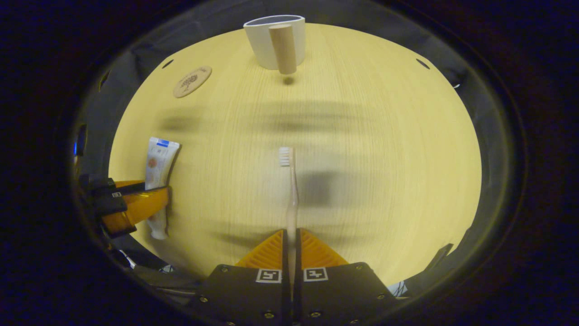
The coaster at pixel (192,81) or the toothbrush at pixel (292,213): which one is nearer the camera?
the toothbrush

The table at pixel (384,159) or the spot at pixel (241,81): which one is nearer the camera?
the table at pixel (384,159)

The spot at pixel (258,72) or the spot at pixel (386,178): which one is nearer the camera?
the spot at pixel (386,178)

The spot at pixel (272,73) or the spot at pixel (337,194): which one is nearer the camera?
the spot at pixel (337,194)

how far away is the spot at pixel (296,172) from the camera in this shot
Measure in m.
approx. 0.146 m

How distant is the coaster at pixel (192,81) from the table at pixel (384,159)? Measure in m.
approx. 0.336 m

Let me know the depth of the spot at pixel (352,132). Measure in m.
approx. 0.148 m

